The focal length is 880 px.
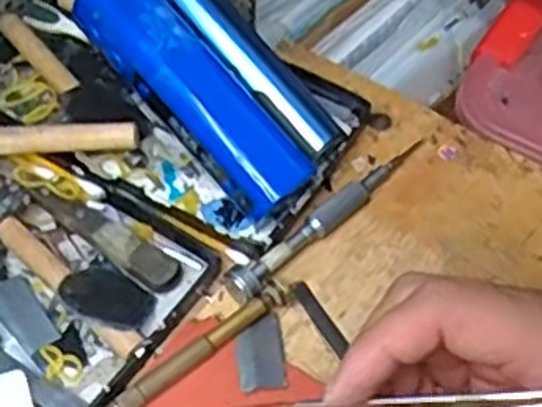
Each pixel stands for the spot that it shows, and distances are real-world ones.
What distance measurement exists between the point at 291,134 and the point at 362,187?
4.3 centimetres

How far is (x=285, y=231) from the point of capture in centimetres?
39.5

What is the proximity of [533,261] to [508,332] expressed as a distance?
6.12 inches

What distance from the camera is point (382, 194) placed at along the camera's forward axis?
41.9 centimetres

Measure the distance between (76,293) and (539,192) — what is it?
22.1 centimetres

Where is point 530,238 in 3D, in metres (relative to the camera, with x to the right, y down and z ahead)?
(0.121, 0.016, 0.406)

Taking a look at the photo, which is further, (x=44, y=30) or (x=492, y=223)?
(x=44, y=30)

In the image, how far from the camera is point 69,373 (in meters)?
0.361

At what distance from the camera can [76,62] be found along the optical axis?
17.72 inches

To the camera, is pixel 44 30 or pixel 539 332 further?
pixel 44 30

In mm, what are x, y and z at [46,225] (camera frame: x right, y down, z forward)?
(-100, 10, 400)

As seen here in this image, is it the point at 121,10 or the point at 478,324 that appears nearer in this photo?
the point at 478,324

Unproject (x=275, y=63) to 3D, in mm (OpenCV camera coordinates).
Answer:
(2, -66, 417)

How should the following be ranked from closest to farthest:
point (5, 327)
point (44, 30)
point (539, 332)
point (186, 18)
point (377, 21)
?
point (539, 332)
point (5, 327)
point (186, 18)
point (44, 30)
point (377, 21)

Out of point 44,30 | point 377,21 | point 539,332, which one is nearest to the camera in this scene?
point 539,332

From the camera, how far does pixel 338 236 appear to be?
0.407 meters

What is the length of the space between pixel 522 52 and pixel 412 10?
0.118 m

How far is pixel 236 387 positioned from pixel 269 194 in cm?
8.4

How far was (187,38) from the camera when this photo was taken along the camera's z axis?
39.2 cm

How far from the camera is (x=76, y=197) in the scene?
15.75 inches

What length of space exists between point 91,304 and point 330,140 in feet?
0.427

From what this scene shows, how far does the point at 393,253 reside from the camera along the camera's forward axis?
15.76 inches

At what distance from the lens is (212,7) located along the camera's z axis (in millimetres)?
415
